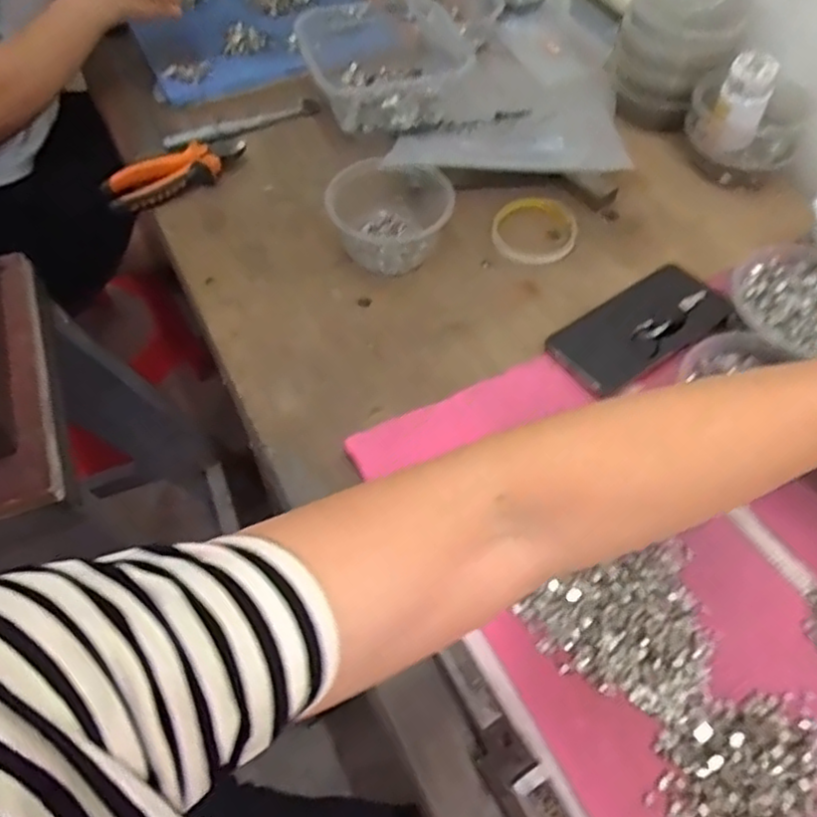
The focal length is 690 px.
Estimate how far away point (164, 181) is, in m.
0.703
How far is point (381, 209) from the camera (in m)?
0.622
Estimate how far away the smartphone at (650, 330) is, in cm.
58.9
